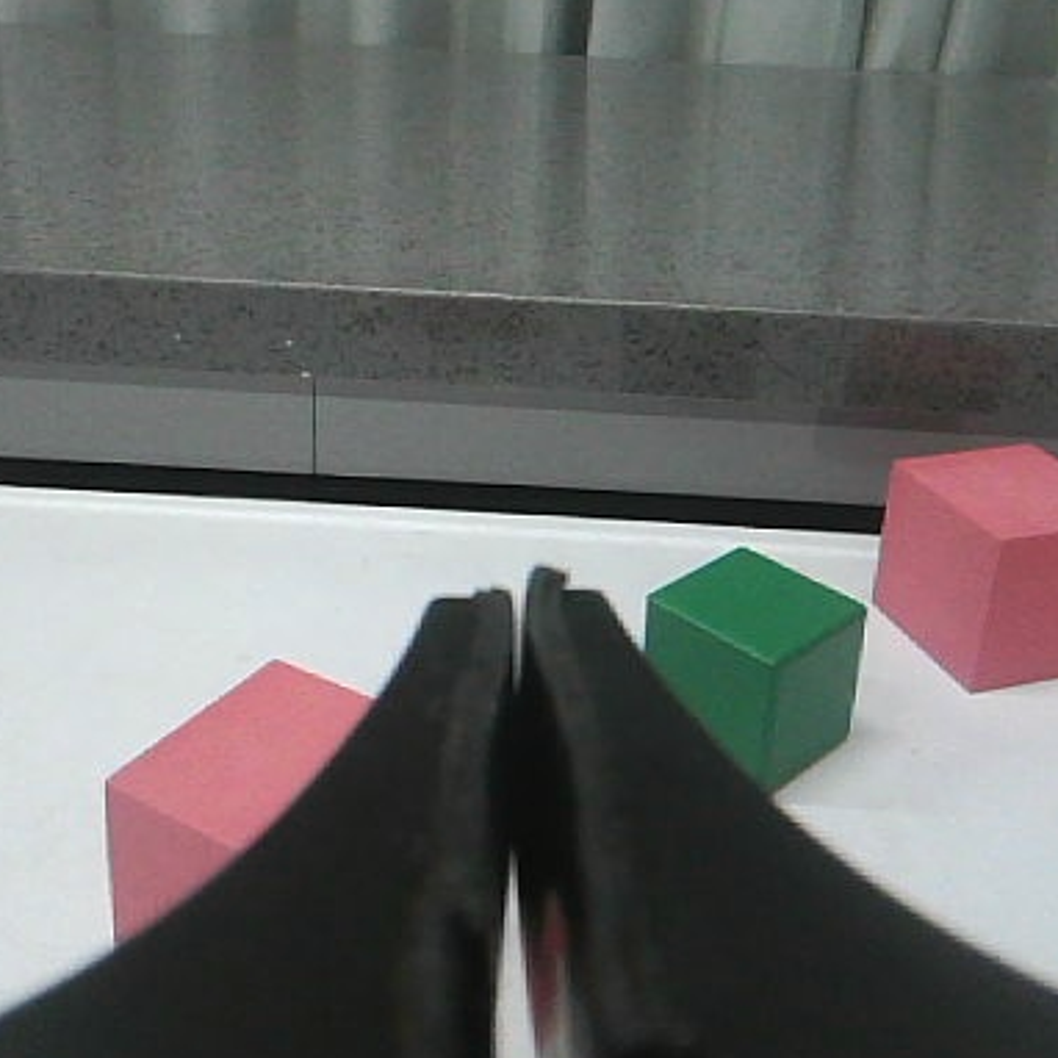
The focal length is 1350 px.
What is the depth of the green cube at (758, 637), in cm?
42.1
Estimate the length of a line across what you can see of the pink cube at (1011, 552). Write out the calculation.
Physical size ≈ 9.2 cm
Opposite edges: (992, 688), (1027, 444)
Size in the image = √((1027 - 992)² + (688 - 444)²) = 246 px
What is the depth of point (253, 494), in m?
0.58
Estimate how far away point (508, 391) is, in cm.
54.7
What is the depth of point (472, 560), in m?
0.53
